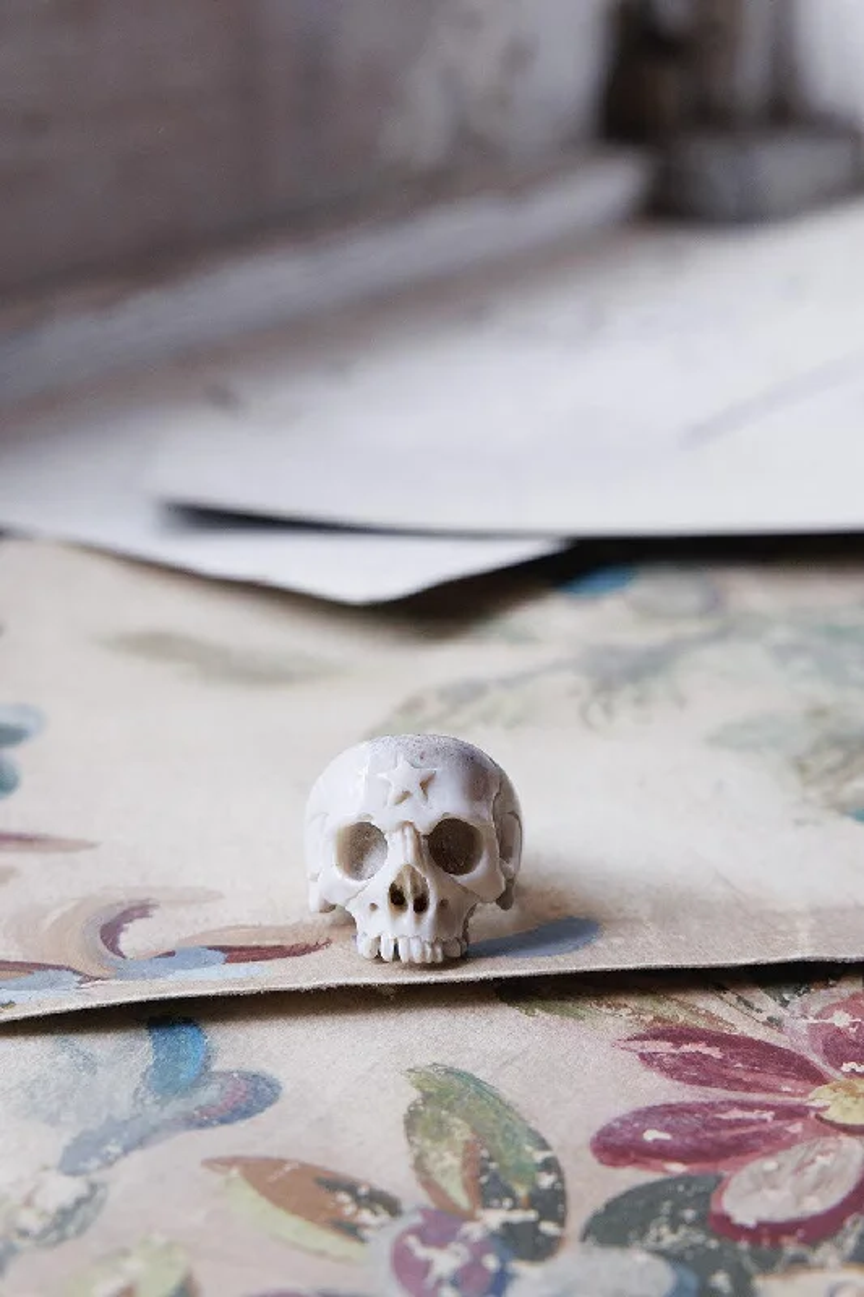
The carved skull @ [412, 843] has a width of 0.022 m.
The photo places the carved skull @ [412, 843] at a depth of 0.247 m.
